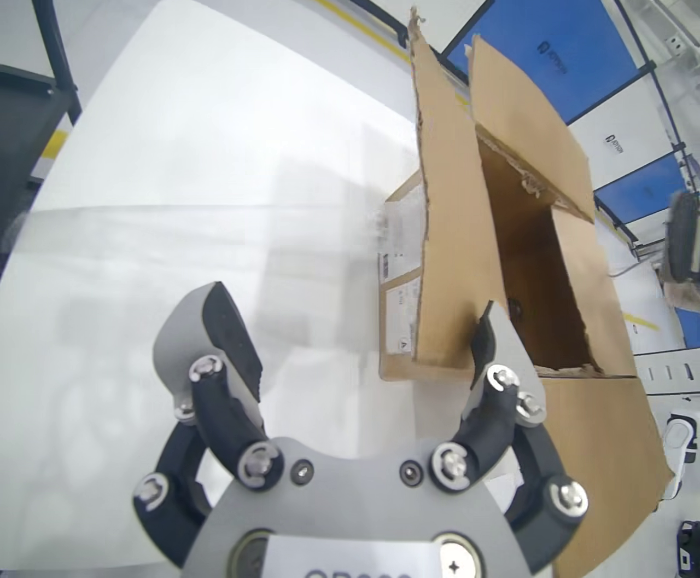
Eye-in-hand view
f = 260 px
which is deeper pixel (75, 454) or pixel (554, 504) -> pixel (75, 454)
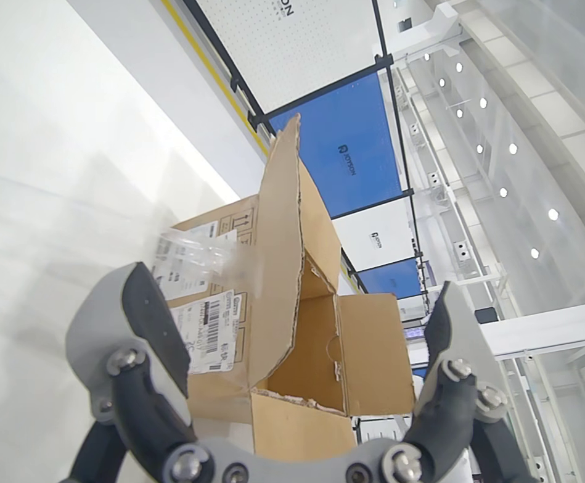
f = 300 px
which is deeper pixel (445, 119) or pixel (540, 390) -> pixel (445, 119)
